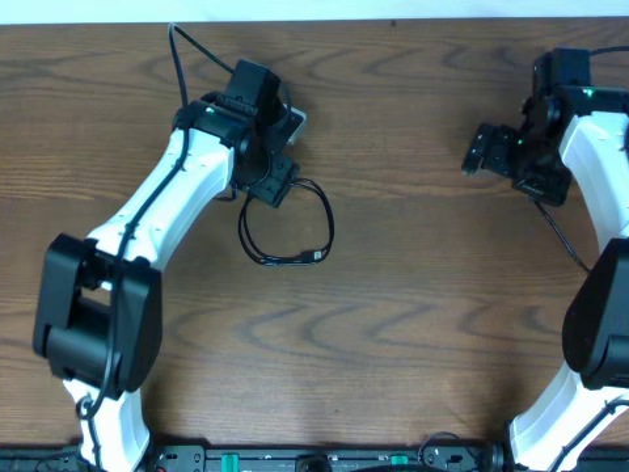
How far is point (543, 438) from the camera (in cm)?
61.8
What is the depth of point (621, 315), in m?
0.47
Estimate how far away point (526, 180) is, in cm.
78.0
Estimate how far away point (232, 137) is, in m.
0.59
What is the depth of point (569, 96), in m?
0.61
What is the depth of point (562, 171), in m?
0.78
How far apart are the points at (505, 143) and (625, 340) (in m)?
0.37
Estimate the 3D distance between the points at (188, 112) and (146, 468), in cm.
41.3
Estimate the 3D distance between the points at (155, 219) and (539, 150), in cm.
46.3
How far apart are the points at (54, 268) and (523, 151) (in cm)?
57.3
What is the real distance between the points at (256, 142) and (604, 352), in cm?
38.1
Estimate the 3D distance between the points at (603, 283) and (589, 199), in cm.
12.0
